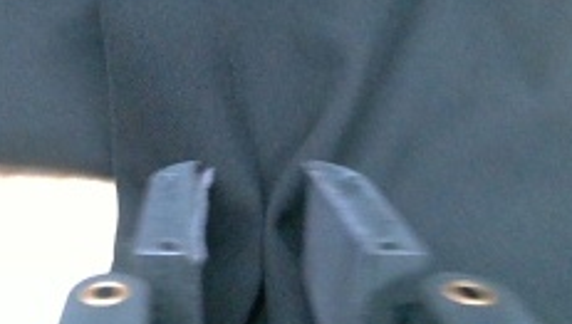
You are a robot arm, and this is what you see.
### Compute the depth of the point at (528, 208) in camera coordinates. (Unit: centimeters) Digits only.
11.8

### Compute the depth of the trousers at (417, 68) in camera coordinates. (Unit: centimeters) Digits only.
13.4

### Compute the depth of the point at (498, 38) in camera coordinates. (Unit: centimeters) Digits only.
14.9

